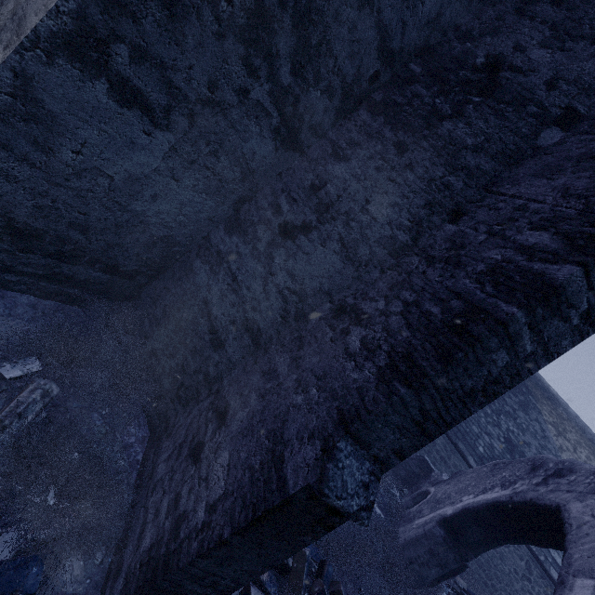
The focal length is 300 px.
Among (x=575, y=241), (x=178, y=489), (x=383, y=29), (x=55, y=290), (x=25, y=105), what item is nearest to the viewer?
(x=575, y=241)

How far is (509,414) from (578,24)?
16543mm

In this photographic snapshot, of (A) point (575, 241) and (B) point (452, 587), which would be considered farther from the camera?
(B) point (452, 587)

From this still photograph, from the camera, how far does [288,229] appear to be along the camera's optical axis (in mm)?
3773

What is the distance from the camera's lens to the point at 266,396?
2.84 meters

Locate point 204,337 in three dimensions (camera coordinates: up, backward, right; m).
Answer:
(-0.52, -3.82, -1.20)

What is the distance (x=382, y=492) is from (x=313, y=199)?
9672 mm

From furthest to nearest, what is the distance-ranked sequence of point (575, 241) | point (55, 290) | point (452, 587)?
point (452, 587) → point (55, 290) → point (575, 241)

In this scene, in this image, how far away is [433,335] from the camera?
220cm

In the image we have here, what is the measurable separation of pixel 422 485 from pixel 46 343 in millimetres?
12155

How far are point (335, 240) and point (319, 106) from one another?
63.7 inches

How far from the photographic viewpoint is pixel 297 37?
2.83m

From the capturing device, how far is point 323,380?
2.56 metres

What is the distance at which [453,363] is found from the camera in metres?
1.99

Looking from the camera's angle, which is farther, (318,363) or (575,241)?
(318,363)

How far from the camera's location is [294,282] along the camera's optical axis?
3557 millimetres

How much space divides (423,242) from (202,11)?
9.00 ft

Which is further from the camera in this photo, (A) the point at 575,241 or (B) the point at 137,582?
(B) the point at 137,582

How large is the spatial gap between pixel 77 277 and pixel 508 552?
55.4ft

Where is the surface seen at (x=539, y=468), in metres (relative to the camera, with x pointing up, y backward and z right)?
(-3.75, -6.55, 5.33)

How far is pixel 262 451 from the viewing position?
240 centimetres

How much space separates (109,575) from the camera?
2.48 m

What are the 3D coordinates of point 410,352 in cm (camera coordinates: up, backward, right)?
(-41, -222, 84)
